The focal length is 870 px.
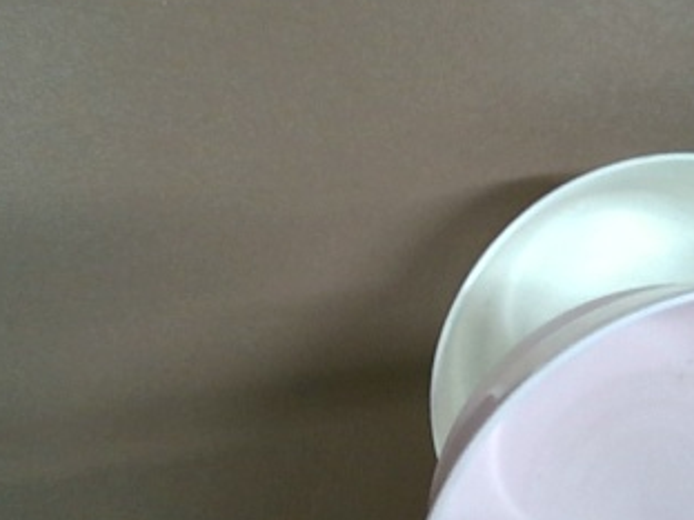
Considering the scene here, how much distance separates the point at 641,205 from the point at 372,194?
7.4cm

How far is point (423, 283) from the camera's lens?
0.804 feet

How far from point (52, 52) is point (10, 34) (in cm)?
1.1

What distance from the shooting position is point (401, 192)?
24.1 centimetres

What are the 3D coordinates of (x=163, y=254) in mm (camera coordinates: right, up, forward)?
(-49, 1, 246)

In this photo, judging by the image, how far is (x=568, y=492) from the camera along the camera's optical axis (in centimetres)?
18.0

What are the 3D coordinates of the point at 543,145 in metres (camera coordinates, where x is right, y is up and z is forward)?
(0.055, 0.032, 0.237)

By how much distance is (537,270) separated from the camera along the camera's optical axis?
9.18 inches

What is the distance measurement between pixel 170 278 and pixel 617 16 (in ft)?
0.47

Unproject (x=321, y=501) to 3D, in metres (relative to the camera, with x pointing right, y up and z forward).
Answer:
(-0.007, -0.071, 0.256)

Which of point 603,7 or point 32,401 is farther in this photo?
point 32,401

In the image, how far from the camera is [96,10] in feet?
0.77

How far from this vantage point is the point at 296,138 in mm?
239

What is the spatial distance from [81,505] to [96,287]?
0.07 m

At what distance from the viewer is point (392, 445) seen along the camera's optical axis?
25.4 centimetres

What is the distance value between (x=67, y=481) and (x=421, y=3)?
6.57 inches

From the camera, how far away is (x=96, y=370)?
0.825 ft

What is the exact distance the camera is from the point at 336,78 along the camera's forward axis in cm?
23.6

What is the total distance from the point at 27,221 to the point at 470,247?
0.12 meters

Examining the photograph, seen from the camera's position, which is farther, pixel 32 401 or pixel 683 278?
pixel 32 401
